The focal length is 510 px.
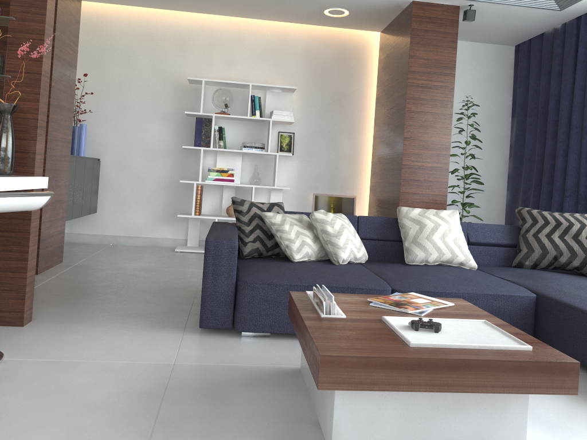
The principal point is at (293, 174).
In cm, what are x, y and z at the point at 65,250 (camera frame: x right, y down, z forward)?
(-219, 73, 487)

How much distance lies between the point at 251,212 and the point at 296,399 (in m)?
1.54

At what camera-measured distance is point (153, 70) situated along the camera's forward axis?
5515mm

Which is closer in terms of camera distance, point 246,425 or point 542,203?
point 246,425

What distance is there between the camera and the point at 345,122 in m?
5.77

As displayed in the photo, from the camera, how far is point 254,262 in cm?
307

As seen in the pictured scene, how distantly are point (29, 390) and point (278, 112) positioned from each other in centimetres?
392

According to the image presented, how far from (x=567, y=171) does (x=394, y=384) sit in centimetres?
406

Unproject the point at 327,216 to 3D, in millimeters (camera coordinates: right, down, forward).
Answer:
(222, 273, 3288)

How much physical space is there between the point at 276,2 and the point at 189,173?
2.03 m

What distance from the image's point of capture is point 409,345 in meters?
1.58

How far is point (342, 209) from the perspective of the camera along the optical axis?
574 cm

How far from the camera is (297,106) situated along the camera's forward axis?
5.70m

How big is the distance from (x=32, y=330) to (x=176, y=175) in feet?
10.3

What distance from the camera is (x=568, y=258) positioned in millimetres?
3445

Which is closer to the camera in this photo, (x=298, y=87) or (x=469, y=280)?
(x=469, y=280)

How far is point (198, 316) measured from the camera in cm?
295

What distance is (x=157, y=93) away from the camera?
552cm

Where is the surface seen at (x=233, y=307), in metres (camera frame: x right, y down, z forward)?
(-0.31, 0.69, 2.64)

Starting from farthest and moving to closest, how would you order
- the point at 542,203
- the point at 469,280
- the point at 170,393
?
the point at 542,203 → the point at 469,280 → the point at 170,393

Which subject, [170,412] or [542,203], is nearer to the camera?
[170,412]

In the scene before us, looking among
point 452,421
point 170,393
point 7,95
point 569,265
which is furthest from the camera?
point 569,265

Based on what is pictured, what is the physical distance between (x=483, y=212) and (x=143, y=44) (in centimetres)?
426
